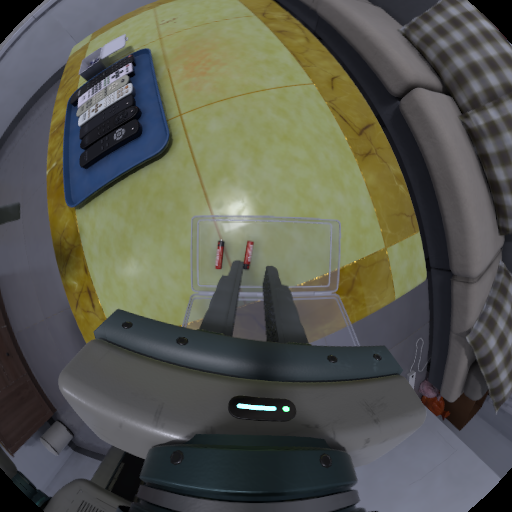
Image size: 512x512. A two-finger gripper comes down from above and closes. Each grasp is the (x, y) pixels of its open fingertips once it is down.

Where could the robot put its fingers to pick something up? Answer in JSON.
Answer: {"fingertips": [[210, 253], [231, 254]]}

